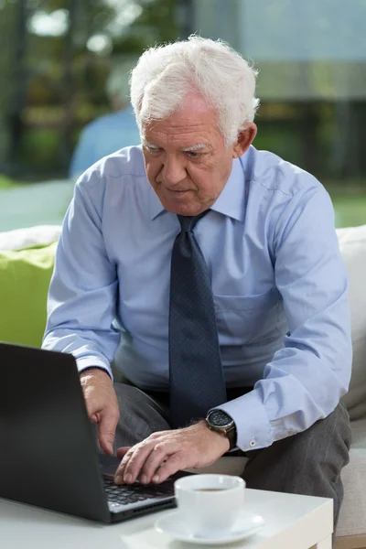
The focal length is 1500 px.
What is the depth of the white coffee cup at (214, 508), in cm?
200.5
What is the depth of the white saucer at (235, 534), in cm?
202.3
